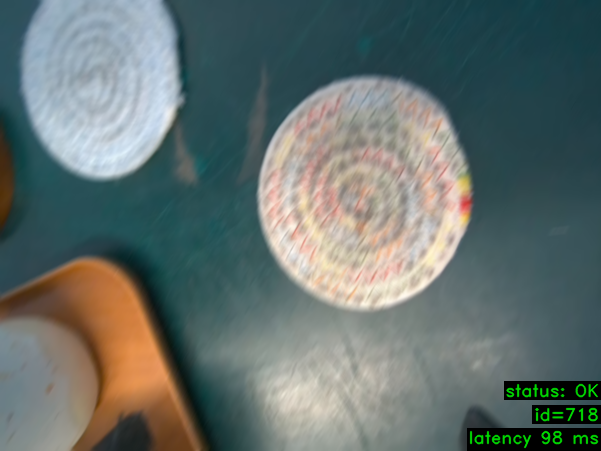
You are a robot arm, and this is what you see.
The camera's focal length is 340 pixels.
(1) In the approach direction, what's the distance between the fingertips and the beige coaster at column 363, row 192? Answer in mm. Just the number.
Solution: 101
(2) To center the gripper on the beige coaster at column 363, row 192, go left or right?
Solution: right
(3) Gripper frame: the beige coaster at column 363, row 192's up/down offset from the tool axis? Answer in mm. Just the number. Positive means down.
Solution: -30
